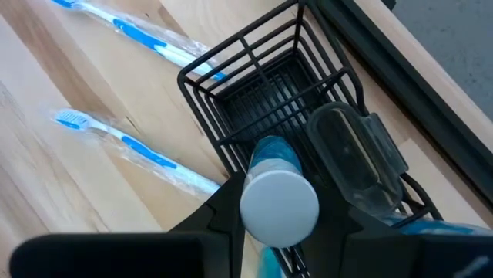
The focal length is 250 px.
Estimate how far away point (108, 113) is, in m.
0.236
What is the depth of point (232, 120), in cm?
21.3
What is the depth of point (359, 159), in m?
0.118
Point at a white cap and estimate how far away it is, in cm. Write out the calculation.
Location: (280, 200)
Opposite edges: (279, 170), (279, 247)
Size in the image = 247 - 170 = 77 px
Physical size ~ 2.2 cm
Distance = focal length * physical size / size in the image = 250 * 2.2 / 77 = 7.1 cm
